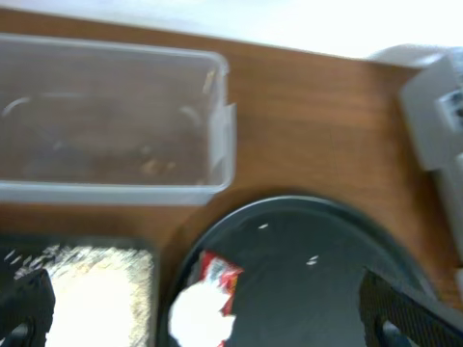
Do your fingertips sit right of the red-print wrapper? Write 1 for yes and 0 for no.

0

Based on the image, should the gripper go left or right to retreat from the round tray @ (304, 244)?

left

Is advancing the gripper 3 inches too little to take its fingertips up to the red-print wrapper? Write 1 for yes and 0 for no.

1

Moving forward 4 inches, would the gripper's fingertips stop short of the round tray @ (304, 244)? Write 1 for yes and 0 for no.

1

